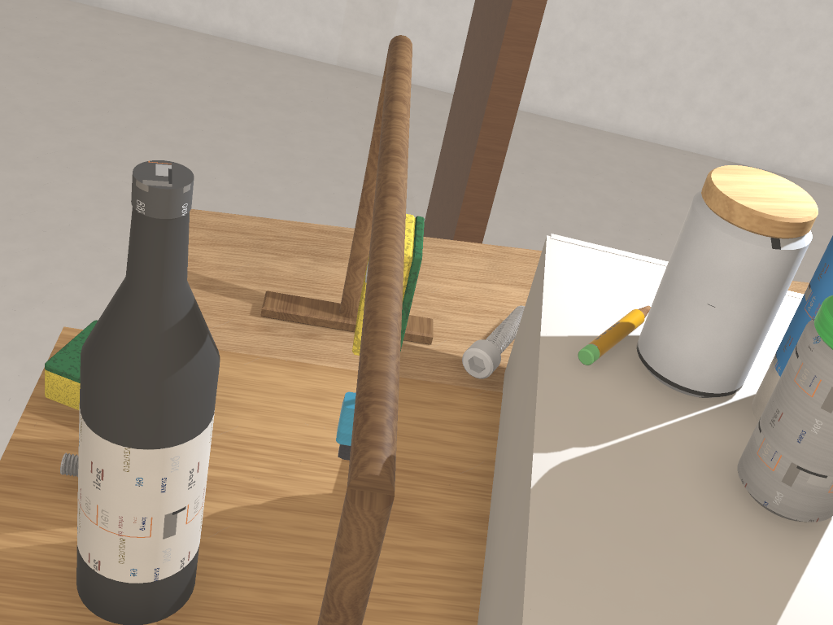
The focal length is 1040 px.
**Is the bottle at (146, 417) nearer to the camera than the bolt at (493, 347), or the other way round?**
bottle

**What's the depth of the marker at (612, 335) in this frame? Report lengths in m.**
0.745

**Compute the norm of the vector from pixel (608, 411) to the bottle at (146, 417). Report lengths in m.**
0.303

